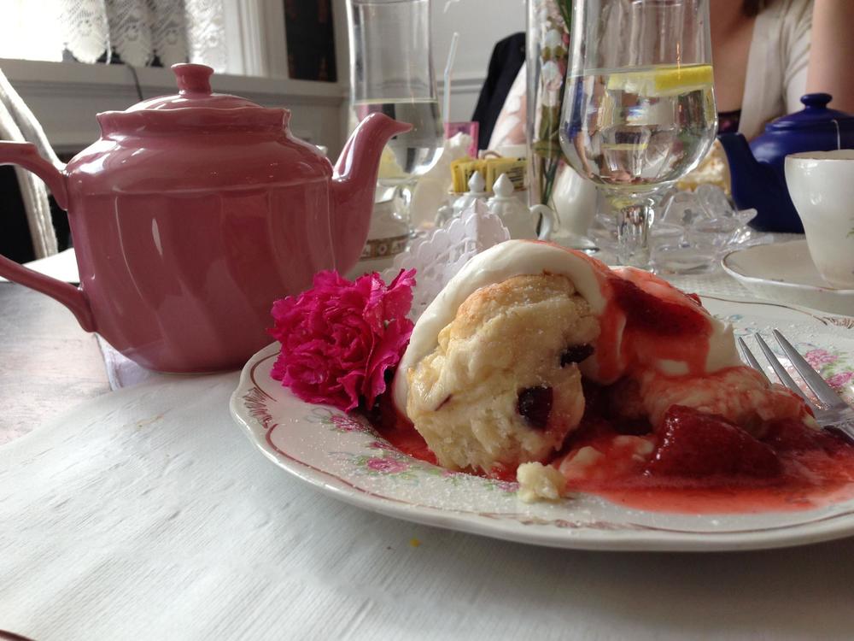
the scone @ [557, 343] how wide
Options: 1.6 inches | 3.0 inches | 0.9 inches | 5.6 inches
3.0 inches
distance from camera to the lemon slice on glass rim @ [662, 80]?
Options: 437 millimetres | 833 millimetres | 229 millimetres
437 millimetres
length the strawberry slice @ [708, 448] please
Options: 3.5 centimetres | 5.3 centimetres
3.5 centimetres
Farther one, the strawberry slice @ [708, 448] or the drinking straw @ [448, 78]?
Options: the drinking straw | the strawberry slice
the drinking straw
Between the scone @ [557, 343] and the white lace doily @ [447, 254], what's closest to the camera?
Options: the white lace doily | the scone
the scone
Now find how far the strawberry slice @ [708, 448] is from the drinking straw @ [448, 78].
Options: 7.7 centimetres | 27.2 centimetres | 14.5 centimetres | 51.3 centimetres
51.3 centimetres
